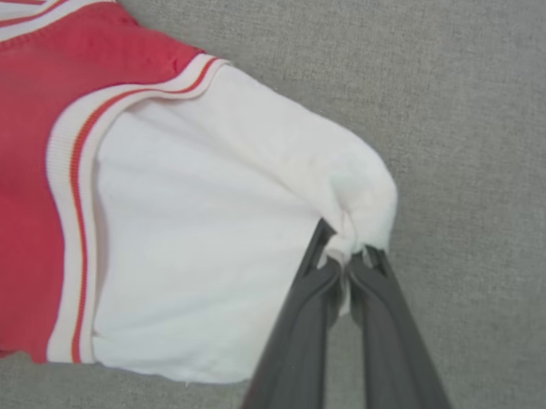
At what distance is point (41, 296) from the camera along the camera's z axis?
0.18 metres

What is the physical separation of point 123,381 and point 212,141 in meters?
0.12

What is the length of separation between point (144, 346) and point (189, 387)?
30mm

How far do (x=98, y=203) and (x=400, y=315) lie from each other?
0.487ft

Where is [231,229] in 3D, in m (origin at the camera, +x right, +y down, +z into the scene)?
(-0.016, 0.010, 0.147)

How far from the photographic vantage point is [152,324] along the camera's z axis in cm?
15.9

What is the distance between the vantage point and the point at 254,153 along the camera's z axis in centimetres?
14.6

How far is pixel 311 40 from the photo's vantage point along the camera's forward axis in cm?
18.2

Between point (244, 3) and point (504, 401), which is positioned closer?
point (504, 401)

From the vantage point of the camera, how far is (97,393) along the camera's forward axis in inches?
6.90

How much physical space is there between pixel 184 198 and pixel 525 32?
8.01 inches

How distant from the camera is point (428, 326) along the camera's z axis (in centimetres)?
15.3

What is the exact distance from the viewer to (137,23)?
0.19m

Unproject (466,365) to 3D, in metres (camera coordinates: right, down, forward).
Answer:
(0.091, 0.077, 0.149)

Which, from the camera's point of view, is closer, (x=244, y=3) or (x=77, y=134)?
(x=77, y=134)

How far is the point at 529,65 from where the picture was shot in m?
0.17

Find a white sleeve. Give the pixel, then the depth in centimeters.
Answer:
[209,215], 15.1 centimeters
